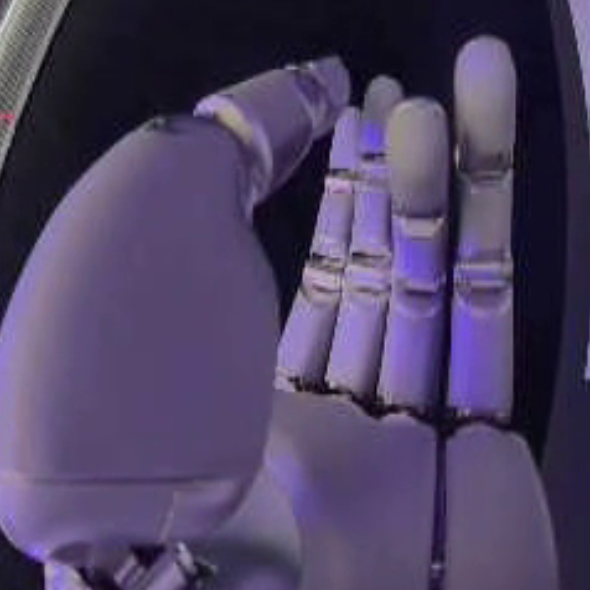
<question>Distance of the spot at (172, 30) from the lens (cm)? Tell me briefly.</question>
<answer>In camera coordinates, the spot at (172, 30) has a depth of 75 centimeters.</answer>
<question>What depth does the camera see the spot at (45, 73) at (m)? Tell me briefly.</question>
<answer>The range from the camera to the spot at (45, 73) is 0.95 meters.</answer>
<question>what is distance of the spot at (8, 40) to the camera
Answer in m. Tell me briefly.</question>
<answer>The spot at (8, 40) lies at roughly 0.86 meters from the camera.</answer>
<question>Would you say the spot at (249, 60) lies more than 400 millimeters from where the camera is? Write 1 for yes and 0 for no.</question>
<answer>1</answer>
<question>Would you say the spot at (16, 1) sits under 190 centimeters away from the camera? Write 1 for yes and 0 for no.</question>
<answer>1</answer>
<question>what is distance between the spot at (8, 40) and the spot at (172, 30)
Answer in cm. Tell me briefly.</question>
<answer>Between the spot at (8, 40) and the spot at (172, 30), the distance is 88 centimeters.</answer>
